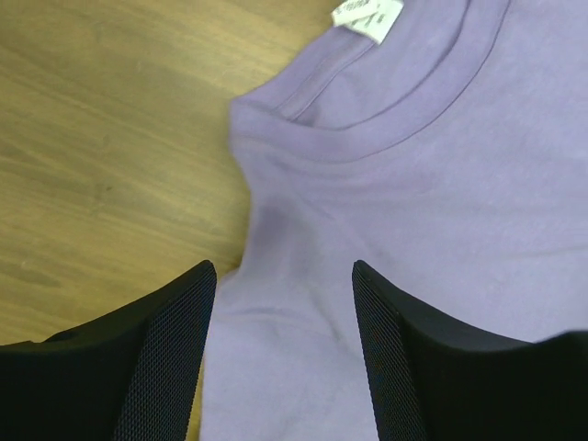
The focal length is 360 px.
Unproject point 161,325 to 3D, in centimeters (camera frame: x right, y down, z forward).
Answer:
(-3.5, 2.6, 9.3)

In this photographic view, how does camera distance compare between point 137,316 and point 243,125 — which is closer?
point 137,316

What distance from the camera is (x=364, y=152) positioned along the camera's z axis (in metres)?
0.21

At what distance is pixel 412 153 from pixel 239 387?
203mm

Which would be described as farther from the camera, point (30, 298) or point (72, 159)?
point (30, 298)

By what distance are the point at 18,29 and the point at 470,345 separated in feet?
0.84

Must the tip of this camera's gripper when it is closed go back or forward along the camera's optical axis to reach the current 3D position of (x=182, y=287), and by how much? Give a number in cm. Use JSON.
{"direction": "back", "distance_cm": 3.7}

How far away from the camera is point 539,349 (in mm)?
40

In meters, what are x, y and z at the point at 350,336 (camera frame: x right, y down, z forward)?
(0.037, 0.077, 0.248)

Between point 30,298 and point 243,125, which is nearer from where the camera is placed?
point 243,125

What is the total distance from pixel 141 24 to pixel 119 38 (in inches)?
0.55

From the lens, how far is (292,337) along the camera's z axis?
0.822 feet

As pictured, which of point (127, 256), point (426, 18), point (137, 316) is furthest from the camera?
point (127, 256)

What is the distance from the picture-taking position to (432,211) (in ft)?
0.73

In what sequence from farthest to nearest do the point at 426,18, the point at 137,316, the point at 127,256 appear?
the point at 127,256
the point at 426,18
the point at 137,316

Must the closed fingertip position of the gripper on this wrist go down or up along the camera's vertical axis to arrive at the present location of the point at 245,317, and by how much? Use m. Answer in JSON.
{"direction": "down", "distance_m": 0.047}

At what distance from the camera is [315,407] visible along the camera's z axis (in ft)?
0.87

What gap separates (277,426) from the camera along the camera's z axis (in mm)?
273

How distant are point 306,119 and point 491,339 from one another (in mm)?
164

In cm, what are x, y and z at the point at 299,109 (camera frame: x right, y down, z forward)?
(0.2, -6.6, 20.6)

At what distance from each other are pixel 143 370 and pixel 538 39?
0.808 feet

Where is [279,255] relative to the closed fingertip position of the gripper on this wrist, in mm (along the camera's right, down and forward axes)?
(-5, 3, 80)

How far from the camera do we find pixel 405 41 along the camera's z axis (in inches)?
7.74

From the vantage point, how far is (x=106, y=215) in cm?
22.2

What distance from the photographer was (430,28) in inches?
7.68

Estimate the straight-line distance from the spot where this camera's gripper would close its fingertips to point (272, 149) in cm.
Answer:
8.7

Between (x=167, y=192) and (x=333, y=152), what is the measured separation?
103mm
